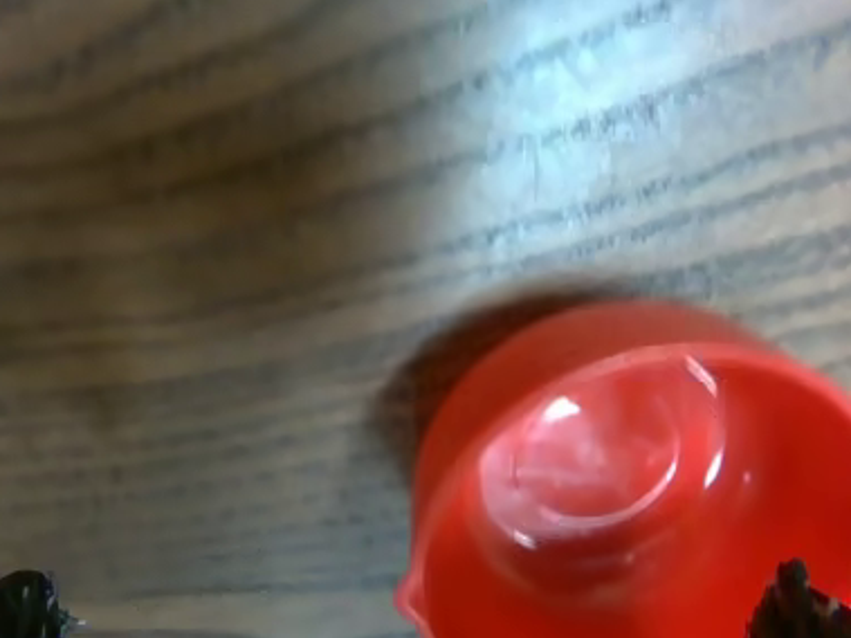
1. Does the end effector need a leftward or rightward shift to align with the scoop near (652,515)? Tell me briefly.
To bring the tool in line with the scoop near (652,515), nudge it right.
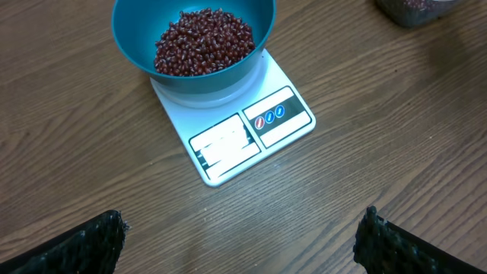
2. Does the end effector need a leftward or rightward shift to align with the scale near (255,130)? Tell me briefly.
To bring the tool in line with the scale near (255,130), nudge it right.
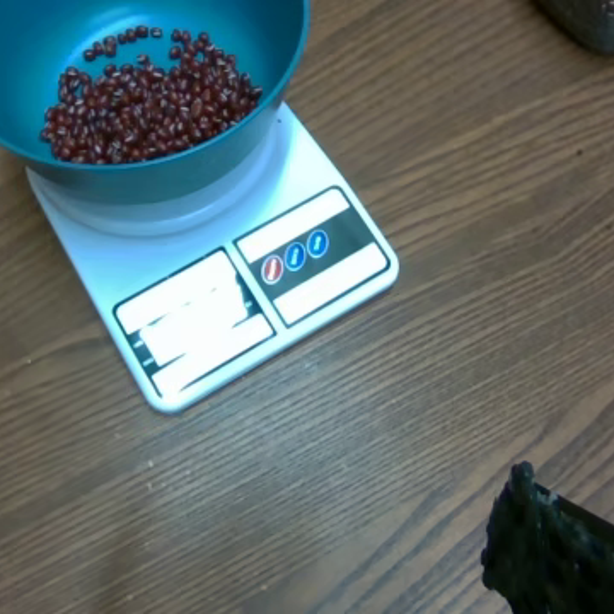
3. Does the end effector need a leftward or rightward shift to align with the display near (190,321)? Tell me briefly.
To bring the tool in line with the display near (190,321), nudge it left.
